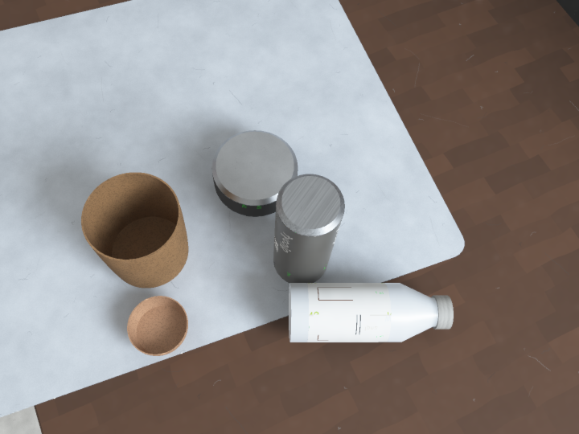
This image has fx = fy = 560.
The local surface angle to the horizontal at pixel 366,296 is 16°.
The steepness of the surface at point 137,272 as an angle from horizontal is 88°.
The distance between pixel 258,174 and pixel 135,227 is 13.3 cm.
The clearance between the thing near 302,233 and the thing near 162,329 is 9.3 cm.
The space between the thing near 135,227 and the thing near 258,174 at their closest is 4.6 cm.
